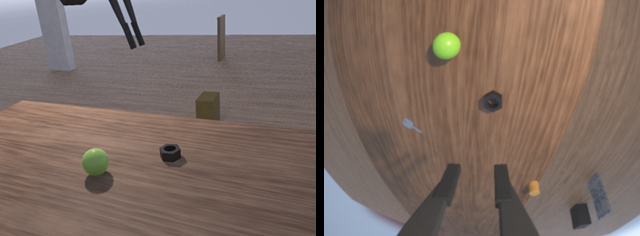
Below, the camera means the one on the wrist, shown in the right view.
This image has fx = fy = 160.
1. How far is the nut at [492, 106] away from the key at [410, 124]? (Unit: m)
Roughly 0.201 meters.
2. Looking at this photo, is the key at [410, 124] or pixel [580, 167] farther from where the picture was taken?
Pixel [580, 167].
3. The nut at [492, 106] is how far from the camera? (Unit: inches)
Roughly 11.3 inches.
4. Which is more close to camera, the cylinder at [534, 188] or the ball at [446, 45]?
The ball.
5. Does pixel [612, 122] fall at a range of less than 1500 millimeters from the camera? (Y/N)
Y.
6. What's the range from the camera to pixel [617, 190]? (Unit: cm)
Roughly 149.1 centimeters.
